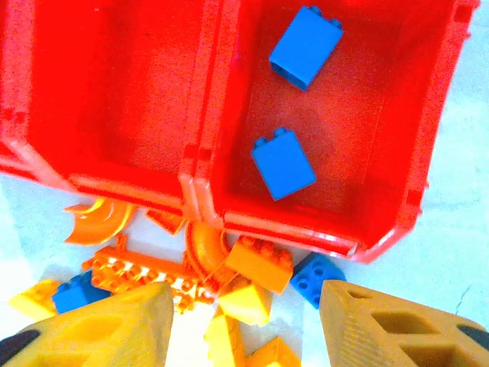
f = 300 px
0.095 m of clearance, enough for the yellow brick at (245, 301)? True or false? true
Depth of the yellow brick at (245, 301) from the viewer, in meters? Digits only. 0.227
So how far is the small blue four-stud plastic brick at (311, 37) from the yellow brick at (245, 301), in meters? Digits only. 0.190
